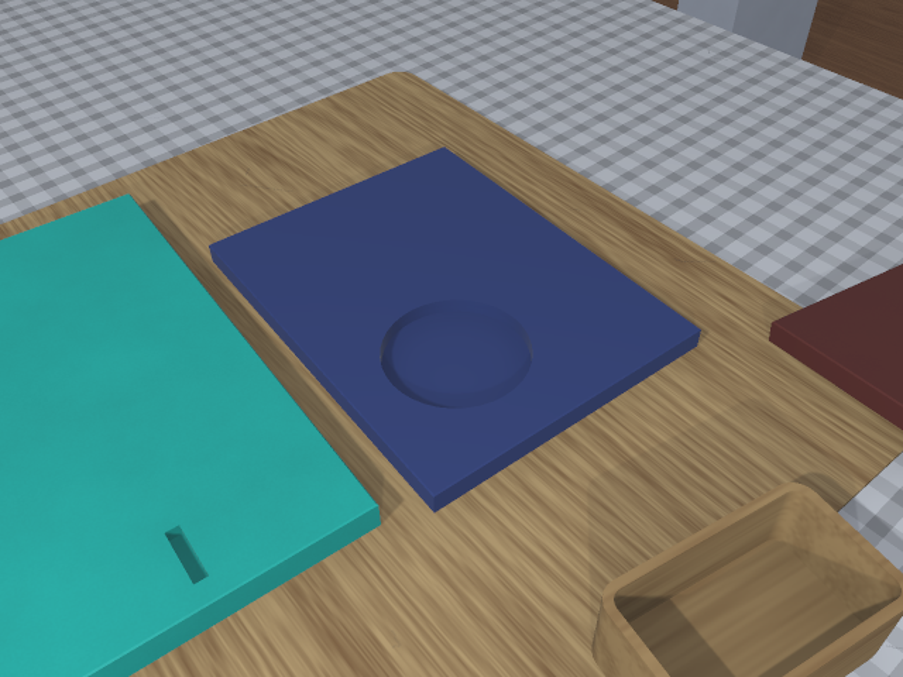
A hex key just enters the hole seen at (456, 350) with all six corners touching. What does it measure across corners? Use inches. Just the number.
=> 2
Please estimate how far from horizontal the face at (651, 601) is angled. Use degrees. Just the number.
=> 89
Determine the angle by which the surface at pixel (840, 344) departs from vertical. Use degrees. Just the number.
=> 81
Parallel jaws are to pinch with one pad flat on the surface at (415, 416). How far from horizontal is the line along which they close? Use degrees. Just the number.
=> 90
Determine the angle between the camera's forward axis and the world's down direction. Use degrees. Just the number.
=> 46
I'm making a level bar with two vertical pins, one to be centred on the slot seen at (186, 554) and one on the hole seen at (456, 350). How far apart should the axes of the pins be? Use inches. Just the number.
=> 4
